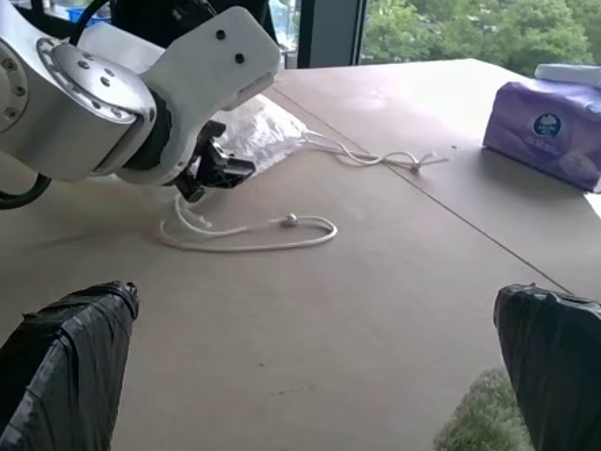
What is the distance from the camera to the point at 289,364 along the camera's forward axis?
0.286m

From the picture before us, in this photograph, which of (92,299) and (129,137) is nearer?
(92,299)

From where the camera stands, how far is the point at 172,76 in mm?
311

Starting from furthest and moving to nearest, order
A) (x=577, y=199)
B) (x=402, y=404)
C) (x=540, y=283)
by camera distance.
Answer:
(x=577, y=199), (x=540, y=283), (x=402, y=404)

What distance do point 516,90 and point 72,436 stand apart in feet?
1.875

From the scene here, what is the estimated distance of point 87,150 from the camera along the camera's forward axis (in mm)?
263

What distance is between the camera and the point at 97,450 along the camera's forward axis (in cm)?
7.6

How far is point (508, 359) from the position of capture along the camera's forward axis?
10.2 centimetres

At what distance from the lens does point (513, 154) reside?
576 millimetres

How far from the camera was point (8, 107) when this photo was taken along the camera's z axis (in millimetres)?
228

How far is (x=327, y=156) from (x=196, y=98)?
0.799ft

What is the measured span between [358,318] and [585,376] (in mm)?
251

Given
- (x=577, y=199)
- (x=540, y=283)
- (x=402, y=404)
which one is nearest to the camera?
(x=402, y=404)

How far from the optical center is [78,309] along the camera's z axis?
8.0cm

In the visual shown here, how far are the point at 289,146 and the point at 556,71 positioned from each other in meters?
0.286

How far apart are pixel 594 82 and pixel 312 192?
0.312 m

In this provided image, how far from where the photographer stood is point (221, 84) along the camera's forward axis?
0.312 meters

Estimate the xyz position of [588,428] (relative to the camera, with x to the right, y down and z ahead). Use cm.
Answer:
(4.0, 2.9, 7.6)

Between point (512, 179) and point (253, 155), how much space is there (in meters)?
0.260

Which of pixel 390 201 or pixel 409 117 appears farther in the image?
pixel 409 117

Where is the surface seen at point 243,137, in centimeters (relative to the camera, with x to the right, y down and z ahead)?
(-5.3, -7.9, 48.2)

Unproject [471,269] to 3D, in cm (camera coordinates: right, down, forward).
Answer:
(12.1, 3.2, 38.8)

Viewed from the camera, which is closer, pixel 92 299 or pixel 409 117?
pixel 92 299
